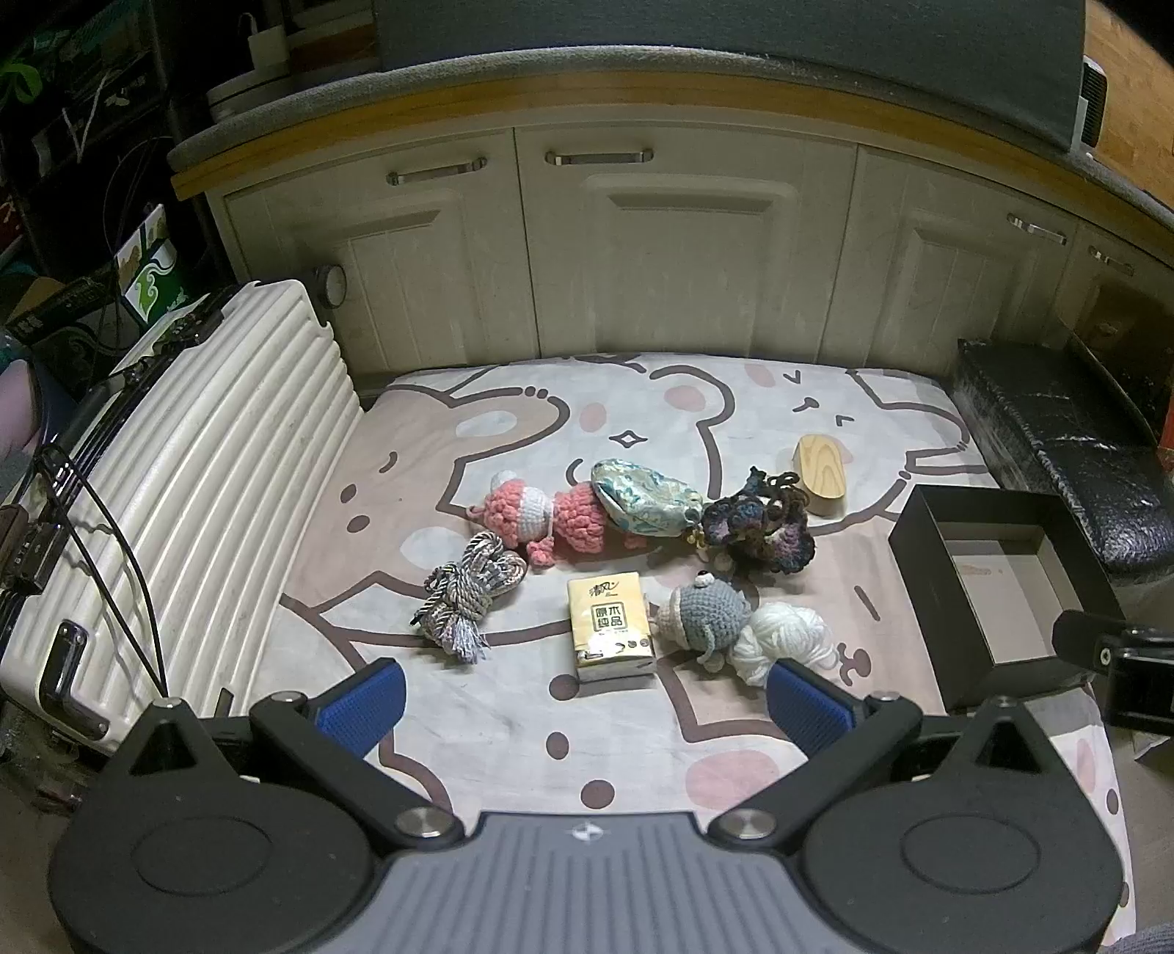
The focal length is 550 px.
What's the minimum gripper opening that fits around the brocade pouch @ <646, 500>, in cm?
Roughly 9.1 centimetres.
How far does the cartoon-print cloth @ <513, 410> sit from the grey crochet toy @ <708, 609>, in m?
It comes to 0.338 metres.
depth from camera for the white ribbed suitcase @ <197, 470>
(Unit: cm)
Roughly 34.4 centimetres.
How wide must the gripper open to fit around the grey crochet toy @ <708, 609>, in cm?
Probably around 5.5 centimetres.
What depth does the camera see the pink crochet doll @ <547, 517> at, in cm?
43.8 centimetres, roughly.
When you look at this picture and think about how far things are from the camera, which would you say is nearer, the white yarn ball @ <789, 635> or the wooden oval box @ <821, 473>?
The white yarn ball, by the look of it.
